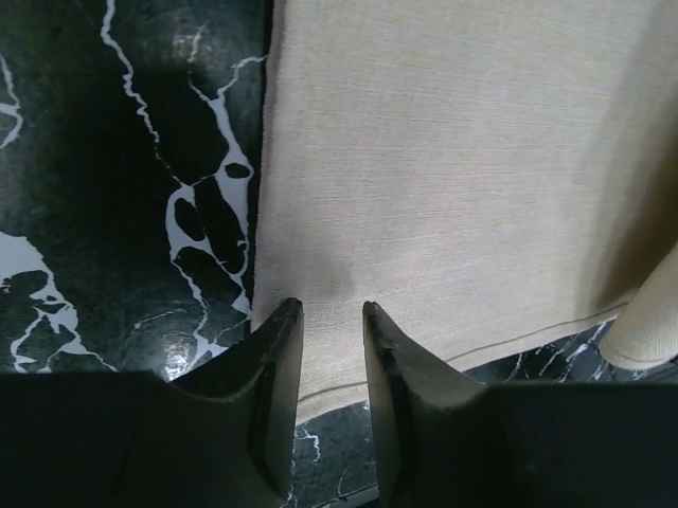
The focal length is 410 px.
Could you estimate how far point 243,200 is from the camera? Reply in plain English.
Roughly 12.3 cm from the viewpoint.
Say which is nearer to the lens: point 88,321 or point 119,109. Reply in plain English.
That would be point 119,109.
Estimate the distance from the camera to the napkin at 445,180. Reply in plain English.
Maybe 15.8 cm.
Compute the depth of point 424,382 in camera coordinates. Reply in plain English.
Maybe 7.7 cm.
